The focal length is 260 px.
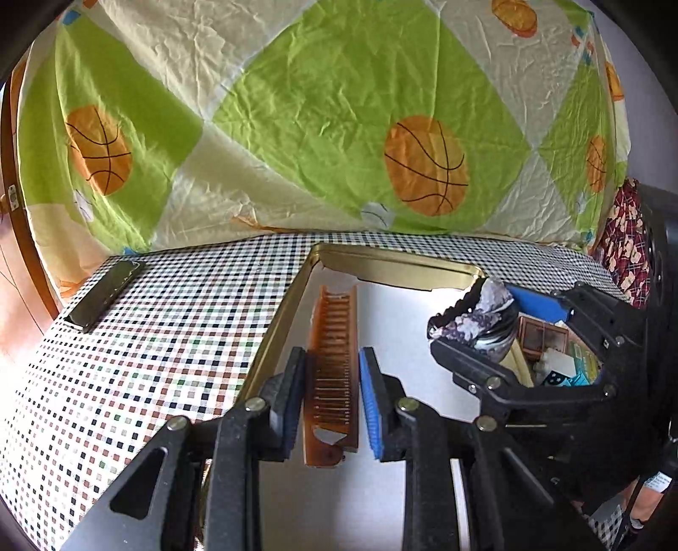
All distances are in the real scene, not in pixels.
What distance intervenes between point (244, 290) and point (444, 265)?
235mm

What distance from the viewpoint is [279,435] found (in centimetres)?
6.7

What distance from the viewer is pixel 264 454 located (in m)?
0.065

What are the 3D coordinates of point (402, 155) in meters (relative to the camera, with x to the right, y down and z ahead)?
(0.101, -0.191, 0.323)

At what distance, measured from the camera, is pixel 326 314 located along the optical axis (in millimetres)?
135

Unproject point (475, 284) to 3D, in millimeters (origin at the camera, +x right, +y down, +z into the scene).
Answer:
(95, -3, 153)

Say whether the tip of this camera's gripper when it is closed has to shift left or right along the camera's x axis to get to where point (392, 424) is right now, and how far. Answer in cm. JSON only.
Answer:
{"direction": "right", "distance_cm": 1.9}

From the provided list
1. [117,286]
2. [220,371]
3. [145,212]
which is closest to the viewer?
[220,371]

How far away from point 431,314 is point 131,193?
17.50 inches

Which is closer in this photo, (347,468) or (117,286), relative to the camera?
(347,468)

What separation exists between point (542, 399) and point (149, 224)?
1.535 ft

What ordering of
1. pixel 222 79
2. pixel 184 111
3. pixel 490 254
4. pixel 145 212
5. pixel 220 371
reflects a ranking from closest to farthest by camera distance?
pixel 220 371
pixel 222 79
pixel 184 111
pixel 145 212
pixel 490 254

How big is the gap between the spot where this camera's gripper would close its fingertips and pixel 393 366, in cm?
9.8

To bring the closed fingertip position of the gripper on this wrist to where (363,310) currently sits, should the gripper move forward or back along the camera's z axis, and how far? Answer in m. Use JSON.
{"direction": "forward", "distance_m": 0.132}

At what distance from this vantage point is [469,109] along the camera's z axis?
0.281 m

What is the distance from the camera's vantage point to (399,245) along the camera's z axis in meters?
0.399

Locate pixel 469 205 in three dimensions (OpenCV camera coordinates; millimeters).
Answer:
(237, -145, 382)

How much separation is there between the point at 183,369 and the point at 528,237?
2.117 ft

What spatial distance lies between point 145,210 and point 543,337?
1.797 ft

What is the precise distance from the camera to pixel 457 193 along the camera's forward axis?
366 mm

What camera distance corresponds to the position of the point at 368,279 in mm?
302

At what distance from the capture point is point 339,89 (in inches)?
10.15

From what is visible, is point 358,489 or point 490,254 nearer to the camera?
point 358,489

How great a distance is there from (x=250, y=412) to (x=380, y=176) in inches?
13.76

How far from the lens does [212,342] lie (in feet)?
0.748

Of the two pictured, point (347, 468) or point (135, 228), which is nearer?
point (347, 468)

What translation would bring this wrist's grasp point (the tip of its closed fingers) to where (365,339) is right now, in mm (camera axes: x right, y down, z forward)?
(31, 10, 99)
